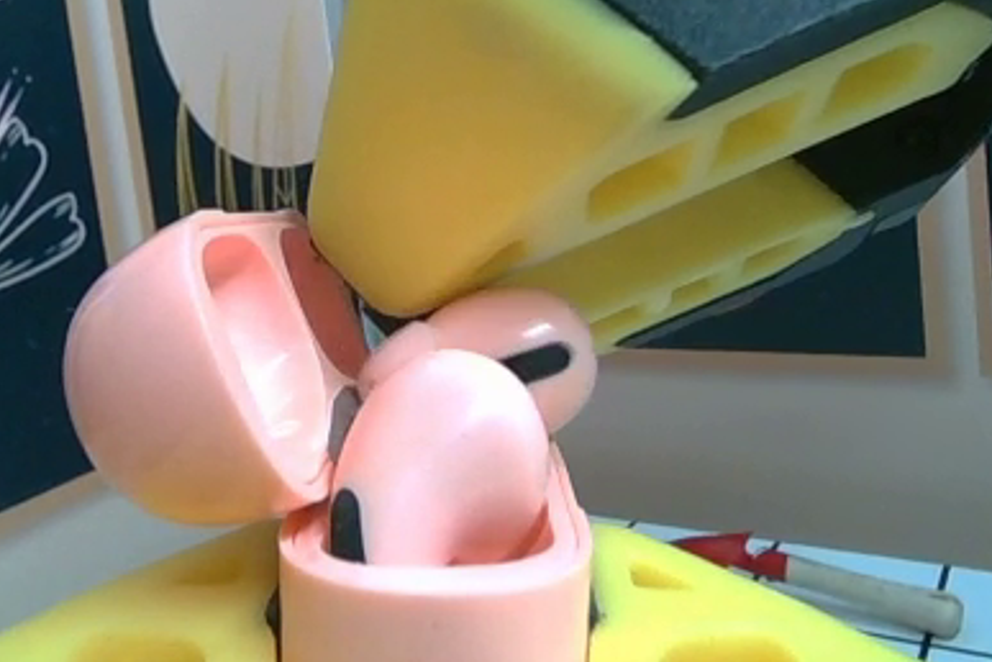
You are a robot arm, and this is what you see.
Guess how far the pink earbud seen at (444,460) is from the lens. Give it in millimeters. 68 millimeters
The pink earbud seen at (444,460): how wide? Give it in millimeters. 14 millimeters
